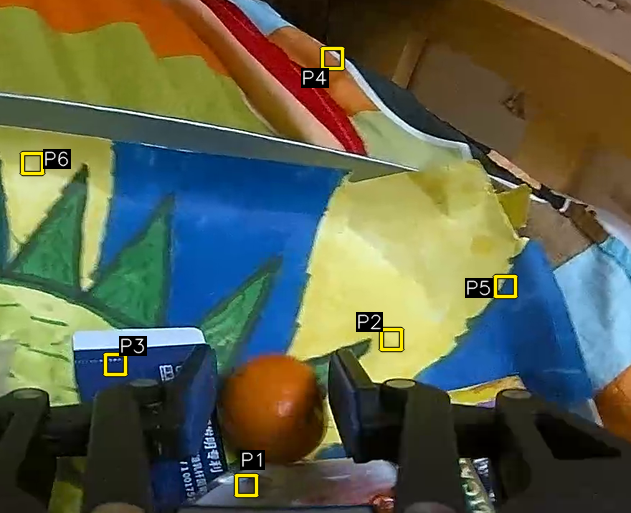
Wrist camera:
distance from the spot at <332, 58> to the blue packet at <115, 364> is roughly 24.2 cm
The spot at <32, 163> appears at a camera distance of 18.2 cm.
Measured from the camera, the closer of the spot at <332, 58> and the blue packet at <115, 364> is the blue packet at <115, 364>.
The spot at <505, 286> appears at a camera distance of 22.1 cm.
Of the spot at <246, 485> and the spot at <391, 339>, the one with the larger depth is the spot at <391, 339>.
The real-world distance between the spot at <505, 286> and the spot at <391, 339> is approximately 5.7 cm.
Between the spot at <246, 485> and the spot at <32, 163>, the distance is 14.1 cm.
